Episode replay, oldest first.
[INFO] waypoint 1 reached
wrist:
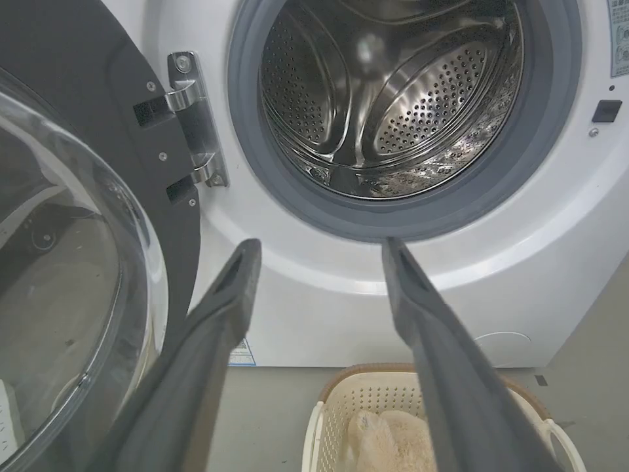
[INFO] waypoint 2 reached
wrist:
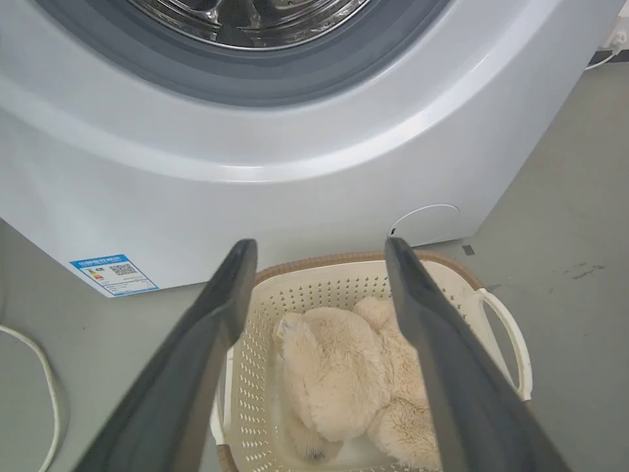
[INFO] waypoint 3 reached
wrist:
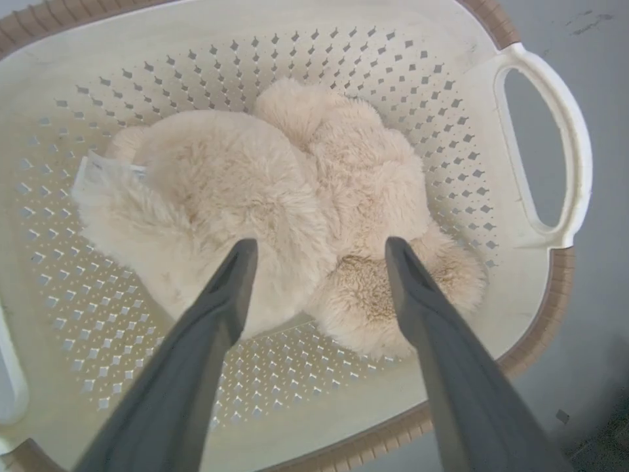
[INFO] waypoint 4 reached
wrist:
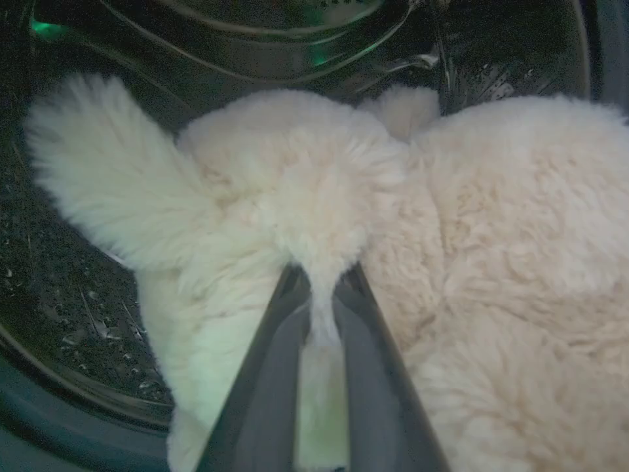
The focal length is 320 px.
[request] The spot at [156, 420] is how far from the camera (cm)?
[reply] The camera is separated from the spot at [156, 420] by 18.5cm.
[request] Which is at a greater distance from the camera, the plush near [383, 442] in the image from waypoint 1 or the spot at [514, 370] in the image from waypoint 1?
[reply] Comparing the spot at [514, 370] in the image from waypoint 1 and the plush near [383, 442] in the image from waypoint 1, the more distant object is the spot at [514, 370] in the image from waypoint 1.
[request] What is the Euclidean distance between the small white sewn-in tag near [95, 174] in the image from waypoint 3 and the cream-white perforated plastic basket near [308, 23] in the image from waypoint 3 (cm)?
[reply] Going straight from the small white sewn-in tag near [95, 174] in the image from waypoint 3 to the cream-white perforated plastic basket near [308, 23] in the image from waypoint 3 covers 13.9cm.
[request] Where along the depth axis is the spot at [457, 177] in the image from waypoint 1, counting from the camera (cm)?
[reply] The camera sees the spot at [457, 177] in the image from waypoint 1 at a depth of 42.5cm.
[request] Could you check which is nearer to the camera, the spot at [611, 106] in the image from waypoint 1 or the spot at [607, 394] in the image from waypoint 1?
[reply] From the camera's viewpoint, the closer of the spot at [611, 106] in the image from waypoint 1 and the spot at [607, 394] in the image from waypoint 1 is the spot at [611, 106] in the image from waypoint 1.
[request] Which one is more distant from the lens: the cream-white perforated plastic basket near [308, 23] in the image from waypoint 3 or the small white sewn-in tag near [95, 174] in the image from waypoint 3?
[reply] Out of the cream-white perforated plastic basket near [308, 23] in the image from waypoint 3 and the small white sewn-in tag near [95, 174] in the image from waypoint 3, the one further from the camera is the cream-white perforated plastic basket.
